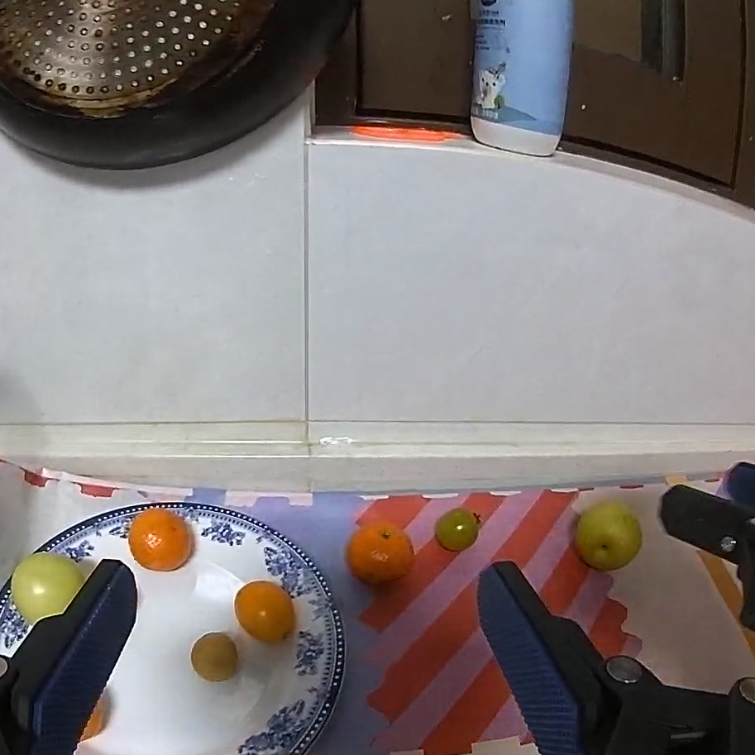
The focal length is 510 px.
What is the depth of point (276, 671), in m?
0.256
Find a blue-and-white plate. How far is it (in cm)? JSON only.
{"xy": [312, 662], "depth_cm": 25.7}
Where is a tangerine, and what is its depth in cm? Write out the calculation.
Location: (379, 551)
Endpoints: (346, 558), (414, 548)
Size in the image = sqrt((414 - 346)^2 + (558 - 548)^2) = 69 px
Real size: about 4.2 cm
Depth = focal length * real size / size in the image = 510 * 4.2 / 69 = 31.0 cm
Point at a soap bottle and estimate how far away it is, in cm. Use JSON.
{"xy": [523, 35], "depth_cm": 20.3}
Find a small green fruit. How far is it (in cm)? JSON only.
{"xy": [456, 529], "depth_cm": 32.4}
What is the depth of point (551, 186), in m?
0.252
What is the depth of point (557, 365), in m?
0.325
